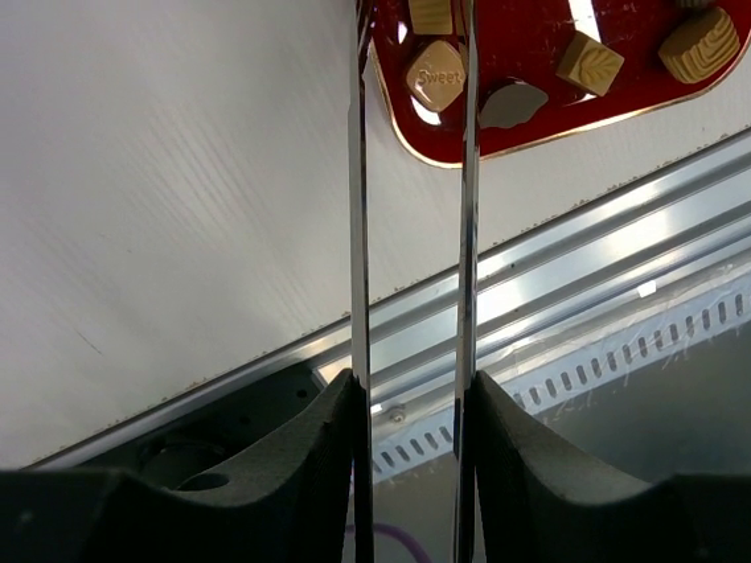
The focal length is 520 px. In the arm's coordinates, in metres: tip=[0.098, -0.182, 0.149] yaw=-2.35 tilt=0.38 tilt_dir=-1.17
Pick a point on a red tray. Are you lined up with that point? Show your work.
Red tray: pixel (524, 33)
Spot straight below the gripper: (373, 221)
Offset right in the picture ~ 0.069 m
Offset up in the picture ~ 0.087 m
Picture right, in the arm's axes = (cos(yaw), sin(yaw)) = (cos(-2.35), sin(-2.35)) = (-0.703, -0.711)
Picture up, in the arm's axes = (-sin(yaw), cos(yaw)) = (0.711, -0.703)
Move = offset right * picture right + offset up * picture up = 0.069 * (-0.703, -0.711) + 0.087 * (0.711, -0.703) = (0.013, -0.110) m
Goal = tip + move = (0.098, -0.182) + (0.013, -0.110) = (0.111, -0.292) m
Distance to move = sqrt(0.013**2 + (-0.110)**2) = 0.111 m
Lined up (within 0.02 m)? 0.111 >= 0.02, so no
